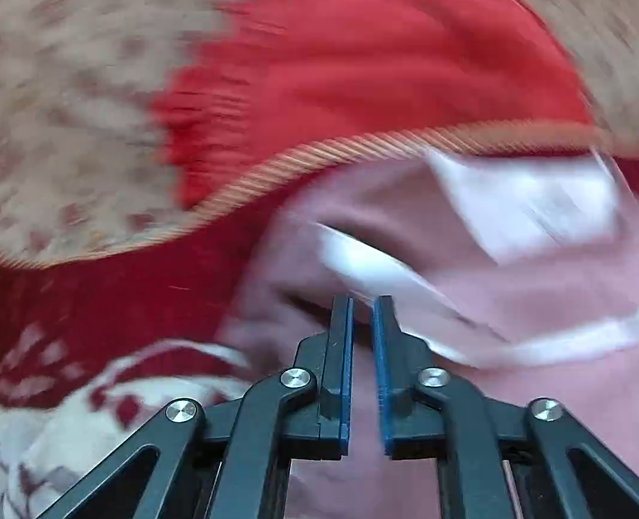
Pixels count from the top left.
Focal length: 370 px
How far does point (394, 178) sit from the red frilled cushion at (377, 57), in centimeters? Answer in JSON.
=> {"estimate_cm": 9.3}
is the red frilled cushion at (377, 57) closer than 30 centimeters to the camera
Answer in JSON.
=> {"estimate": true}
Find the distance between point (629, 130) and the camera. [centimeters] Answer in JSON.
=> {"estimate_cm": 39.3}
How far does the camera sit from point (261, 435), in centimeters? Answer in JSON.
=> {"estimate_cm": 6.4}
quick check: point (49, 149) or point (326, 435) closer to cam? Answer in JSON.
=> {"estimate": "point (326, 435)"}
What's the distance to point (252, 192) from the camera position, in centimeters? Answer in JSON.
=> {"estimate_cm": 22.7}
